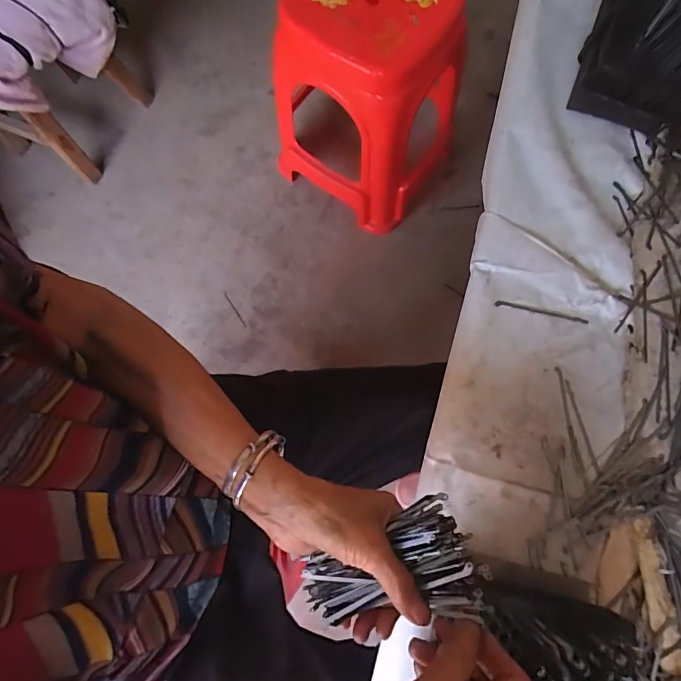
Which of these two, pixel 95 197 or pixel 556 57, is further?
pixel 95 197

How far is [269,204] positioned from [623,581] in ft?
3.626

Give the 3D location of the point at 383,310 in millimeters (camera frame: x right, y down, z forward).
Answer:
(113, -79, 1092)

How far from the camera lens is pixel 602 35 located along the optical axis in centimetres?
47.5

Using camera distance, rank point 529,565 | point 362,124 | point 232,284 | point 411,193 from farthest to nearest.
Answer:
point 232,284
point 411,193
point 362,124
point 529,565

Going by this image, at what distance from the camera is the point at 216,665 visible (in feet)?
1.519

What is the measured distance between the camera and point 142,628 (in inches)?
14.72

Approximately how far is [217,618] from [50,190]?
49.36 inches

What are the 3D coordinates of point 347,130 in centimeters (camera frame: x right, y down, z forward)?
(2.1, -56.6, 111.7)

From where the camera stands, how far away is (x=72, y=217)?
1.228 m

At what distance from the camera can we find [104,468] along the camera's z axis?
302 millimetres

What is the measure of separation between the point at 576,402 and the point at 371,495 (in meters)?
0.270

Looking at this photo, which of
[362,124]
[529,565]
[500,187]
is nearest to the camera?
[529,565]

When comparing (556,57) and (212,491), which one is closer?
(212,491)

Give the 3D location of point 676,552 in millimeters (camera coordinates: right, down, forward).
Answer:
(339, 212, 427)

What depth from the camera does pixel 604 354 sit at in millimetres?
466

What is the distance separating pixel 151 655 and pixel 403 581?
23.1 cm

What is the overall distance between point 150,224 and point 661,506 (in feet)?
4.060

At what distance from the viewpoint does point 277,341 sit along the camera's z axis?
1157 millimetres

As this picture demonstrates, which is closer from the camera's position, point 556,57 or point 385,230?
point 556,57

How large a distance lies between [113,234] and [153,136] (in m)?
0.334

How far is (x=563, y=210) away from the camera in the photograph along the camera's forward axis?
1.629 ft

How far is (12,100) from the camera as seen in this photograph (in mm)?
926
